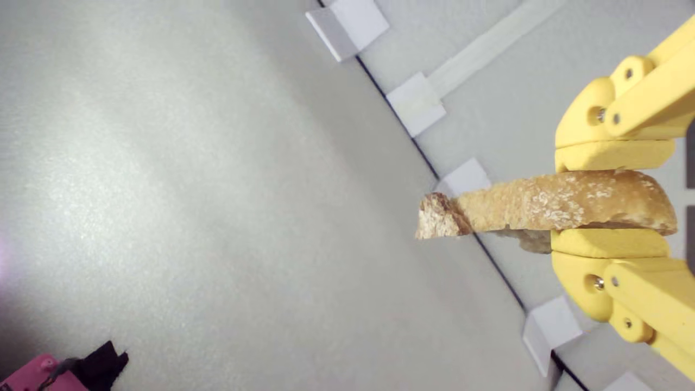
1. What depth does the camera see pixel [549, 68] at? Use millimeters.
577 millimeters.
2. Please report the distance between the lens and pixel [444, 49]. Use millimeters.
584 millimeters.
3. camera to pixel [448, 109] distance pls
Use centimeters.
59.5 centimeters.
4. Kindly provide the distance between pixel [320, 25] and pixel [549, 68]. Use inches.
13.0 inches.
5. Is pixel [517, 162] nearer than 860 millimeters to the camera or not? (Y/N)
Y.
